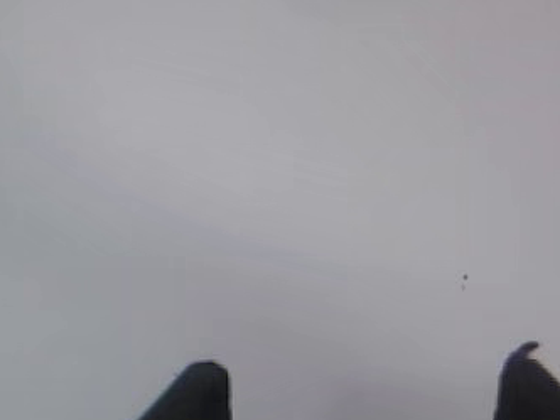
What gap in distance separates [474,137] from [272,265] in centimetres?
8.2

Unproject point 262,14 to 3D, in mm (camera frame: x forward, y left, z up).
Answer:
(283, 6, 66)

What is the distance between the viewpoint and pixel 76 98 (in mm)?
281

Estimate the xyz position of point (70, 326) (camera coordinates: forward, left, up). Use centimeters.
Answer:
(27.9, 6.8, -3.8)

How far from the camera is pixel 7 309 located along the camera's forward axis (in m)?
0.279

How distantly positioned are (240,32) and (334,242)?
78 millimetres

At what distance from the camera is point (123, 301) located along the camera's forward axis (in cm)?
27.9

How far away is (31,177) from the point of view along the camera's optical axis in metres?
0.280

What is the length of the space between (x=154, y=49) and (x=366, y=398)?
0.450 ft

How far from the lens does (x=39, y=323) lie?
279 mm

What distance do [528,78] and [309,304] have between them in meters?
0.109

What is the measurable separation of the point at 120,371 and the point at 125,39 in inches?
4.33

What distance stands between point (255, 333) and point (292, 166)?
57mm

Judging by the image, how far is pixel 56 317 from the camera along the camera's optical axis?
10.99 inches

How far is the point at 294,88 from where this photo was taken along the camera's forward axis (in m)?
0.282

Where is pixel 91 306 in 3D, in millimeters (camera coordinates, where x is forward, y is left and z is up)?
(279, 61, -32)

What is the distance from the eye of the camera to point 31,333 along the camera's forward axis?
279mm

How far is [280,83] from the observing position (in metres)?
0.282
